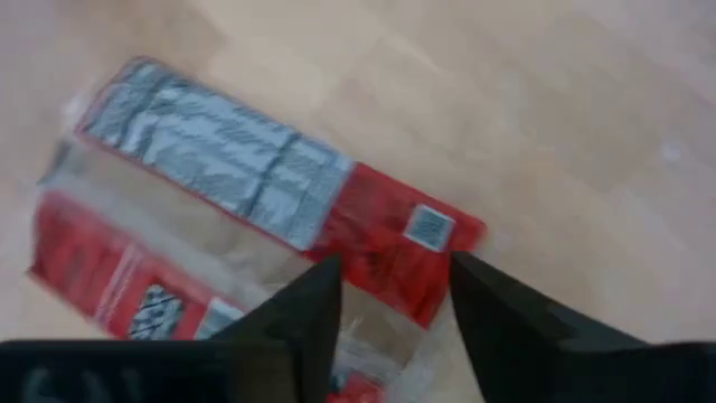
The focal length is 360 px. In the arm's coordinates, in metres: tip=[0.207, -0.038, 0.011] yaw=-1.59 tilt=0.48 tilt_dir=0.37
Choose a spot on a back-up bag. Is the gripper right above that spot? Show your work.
Back-up bag: pixel (392, 240)
Spot straight below the gripper: (399, 261)
Offset right in the picture ~ -0.003 m
Offset up in the picture ~ 0.007 m
Picture right, in the arm's axes = (cos(yaw), sin(yaw)) = (cos(-1.59), sin(-1.59)) = (-0.019, -1.000)
Picture up, in the arm's axes = (-sin(yaw), cos(yaw)) = (1.000, -0.019)
Move = offset right * picture right + offset up * picture up = -0.003 * (-0.019, -1.000) + 0.007 * (1.000, -0.019) = (0.007, 0.003) m
Target = tip + move = (0.207, -0.038) + (0.007, 0.003) = (0.214, -0.035) m
Length of the move = sqrt(0.007**2 + 0.003**2) = 0.008 m
Lined up (within 0.02 m)? 0.008 < 0.02, so yes
